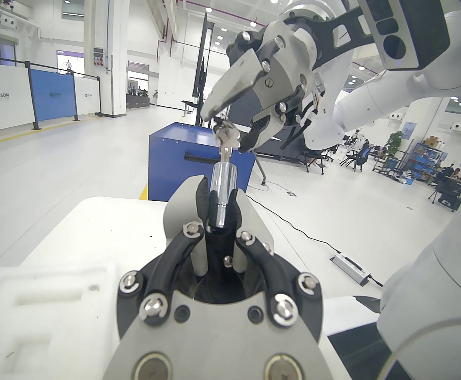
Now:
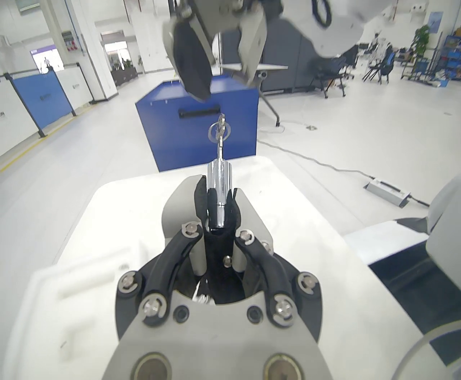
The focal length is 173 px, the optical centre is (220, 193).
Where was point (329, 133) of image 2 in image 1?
[306, 202]
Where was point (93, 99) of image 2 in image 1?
[100, 112]
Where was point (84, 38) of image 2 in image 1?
[113, 59]
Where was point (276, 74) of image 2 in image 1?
[270, 142]
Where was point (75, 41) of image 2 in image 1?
[104, 59]
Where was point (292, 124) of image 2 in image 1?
[275, 186]
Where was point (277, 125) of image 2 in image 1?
[262, 184]
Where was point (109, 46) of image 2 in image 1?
[132, 73]
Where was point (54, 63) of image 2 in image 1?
[75, 69]
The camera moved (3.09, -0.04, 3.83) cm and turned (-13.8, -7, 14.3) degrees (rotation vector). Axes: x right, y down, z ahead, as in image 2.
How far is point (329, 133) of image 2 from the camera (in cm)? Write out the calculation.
Match in image 1: (306, 202)
Lens distortion: small
Without the rotation = (306, 202) rotated by (13.8, 7, -14.3) degrees = (332, 132)
Parallax in x = 332 - 329 = 3 px, too small to triangulate
Depth by eye ~ 217.7 cm
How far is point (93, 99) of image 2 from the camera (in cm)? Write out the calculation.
Match in image 1: (100, 112)
Lens distortion: too large to triangulate
Depth by eye ~ 491.9 cm
